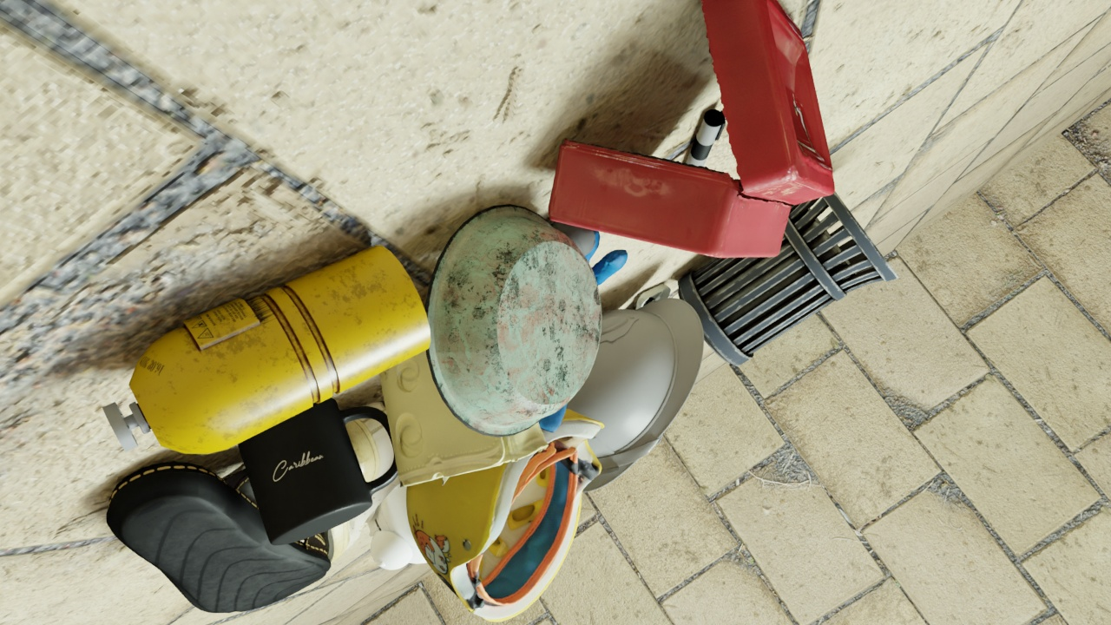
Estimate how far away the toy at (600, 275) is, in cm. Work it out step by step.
Edge pixels: (570, 225), (554, 430)
Physical size ≈ 18.2 cm
Apparent size = sqrt((570 - 554)^2 + (430 - 225)^2) = 206 px
Focal length ≈ 800 px
Distance from the camera = focal length * physical size / apparent size = 800 * 18.2 / 206 = 70.7 cm
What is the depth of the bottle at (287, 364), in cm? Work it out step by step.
Edge pixels: (114, 432), (415, 285)
Physical size ≈ 18.4 cm
Apparent size = sqrt((415 - 114)^2 + (432 - 285)^2) = 335 px
Distance from the camera = focal length * physical size / apparent size = 800 * 18.4 / 335 = 43.9 cm
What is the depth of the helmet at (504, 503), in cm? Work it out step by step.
Edge pixels: (409, 523), (602, 428)
Physical size ≈ 21.5 cm
Apparent size = sqrt((602 - 409)^2 + (523 - 428)^2) = 215 px
Distance from the camera = focal length * physical size / apparent size = 800 * 21.5 / 215 = 80.0 cm
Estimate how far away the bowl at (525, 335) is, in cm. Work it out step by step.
Edge pixels: (513, 205), (513, 434)
Physical size ≈ 15.4 cm
Apparent size = 434 - 205 = 229 px
Distance from the camera = focal length * physical size / apparent size = 800 * 15.4 / 229 = 53.8 cm
